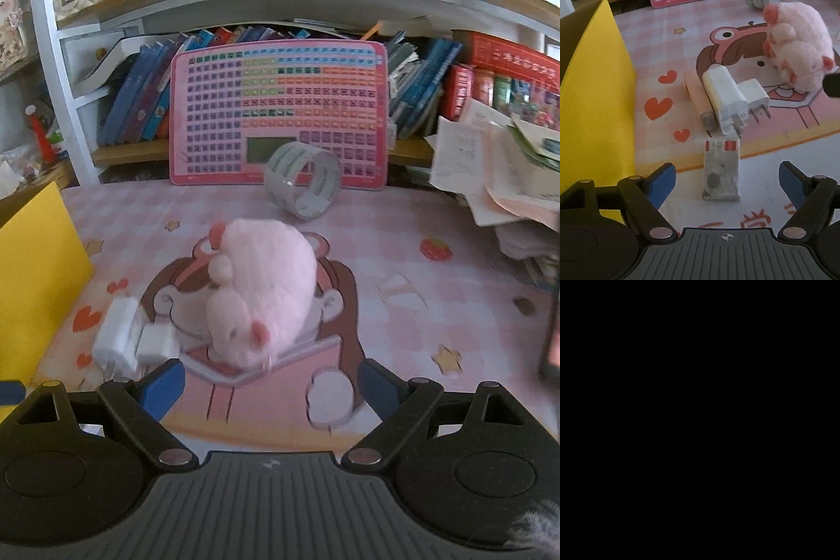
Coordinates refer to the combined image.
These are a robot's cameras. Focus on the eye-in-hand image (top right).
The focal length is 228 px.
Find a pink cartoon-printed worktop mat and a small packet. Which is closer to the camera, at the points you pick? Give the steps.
Pink cartoon-printed worktop mat: at (819, 145), depth ≈ 20.9 cm
Small packet: at (721, 170), depth ≈ 18.4 cm
Comparison: 18.4 < 20.9
Answer: small packet
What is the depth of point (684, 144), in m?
0.220
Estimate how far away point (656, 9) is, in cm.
41.1
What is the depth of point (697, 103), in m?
0.221
